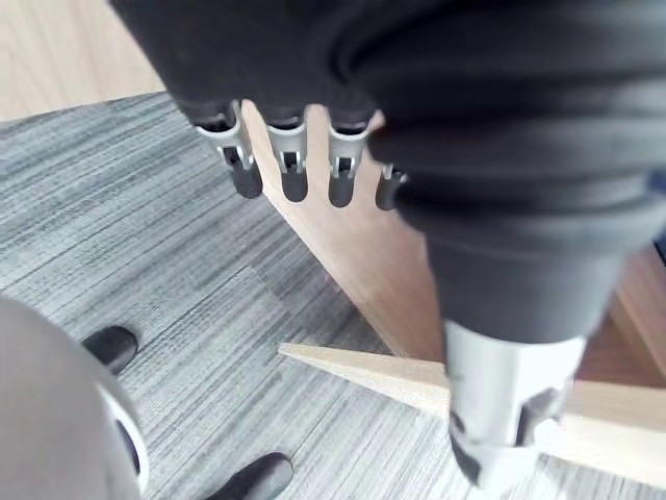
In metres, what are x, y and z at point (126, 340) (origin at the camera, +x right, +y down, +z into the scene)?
(-0.320, 0.122, 0.465)

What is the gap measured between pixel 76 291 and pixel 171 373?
0.598 ft

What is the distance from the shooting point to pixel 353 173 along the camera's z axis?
0.165 m

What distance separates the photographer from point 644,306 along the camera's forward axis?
0.261 m

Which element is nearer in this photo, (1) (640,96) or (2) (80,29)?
(1) (640,96)

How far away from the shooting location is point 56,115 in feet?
1.571

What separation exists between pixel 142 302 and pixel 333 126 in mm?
493

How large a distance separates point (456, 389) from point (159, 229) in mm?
562

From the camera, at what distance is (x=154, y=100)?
552 mm

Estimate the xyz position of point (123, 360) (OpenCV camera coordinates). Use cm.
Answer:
(-32.0, 15.1, 45.8)

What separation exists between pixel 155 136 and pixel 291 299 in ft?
1.223

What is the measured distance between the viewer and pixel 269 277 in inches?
23.40

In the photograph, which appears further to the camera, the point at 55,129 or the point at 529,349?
the point at 55,129

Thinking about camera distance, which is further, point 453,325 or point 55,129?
point 55,129

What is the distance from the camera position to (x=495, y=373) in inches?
2.47

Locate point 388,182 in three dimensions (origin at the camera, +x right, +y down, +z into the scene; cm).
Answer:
(2.0, -3.2, 13.4)

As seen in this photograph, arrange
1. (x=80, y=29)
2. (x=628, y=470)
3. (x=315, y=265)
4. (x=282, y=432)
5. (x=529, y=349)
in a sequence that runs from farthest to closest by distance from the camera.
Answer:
(x=315, y=265) → (x=282, y=432) → (x=80, y=29) → (x=628, y=470) → (x=529, y=349)

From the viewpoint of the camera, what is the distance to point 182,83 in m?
0.075

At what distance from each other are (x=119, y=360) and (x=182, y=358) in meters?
0.085

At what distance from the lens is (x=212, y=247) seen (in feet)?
1.820

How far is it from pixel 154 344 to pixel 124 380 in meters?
0.062

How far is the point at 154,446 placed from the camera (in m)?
0.467

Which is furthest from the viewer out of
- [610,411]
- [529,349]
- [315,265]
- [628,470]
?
[315,265]
